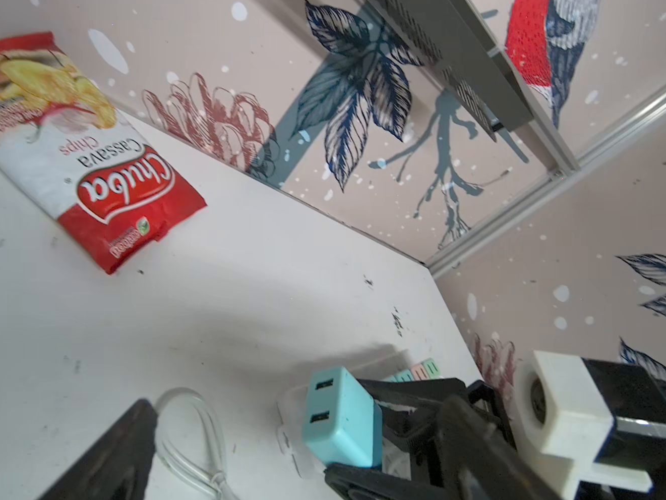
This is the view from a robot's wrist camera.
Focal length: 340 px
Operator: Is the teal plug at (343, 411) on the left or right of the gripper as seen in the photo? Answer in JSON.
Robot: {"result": "right"}
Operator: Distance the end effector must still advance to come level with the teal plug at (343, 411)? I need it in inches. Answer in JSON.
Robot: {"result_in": 2.2}
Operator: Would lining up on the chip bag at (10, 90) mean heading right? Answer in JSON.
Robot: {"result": false}
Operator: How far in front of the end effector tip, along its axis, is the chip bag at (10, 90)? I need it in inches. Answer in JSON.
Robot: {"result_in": 11.9}
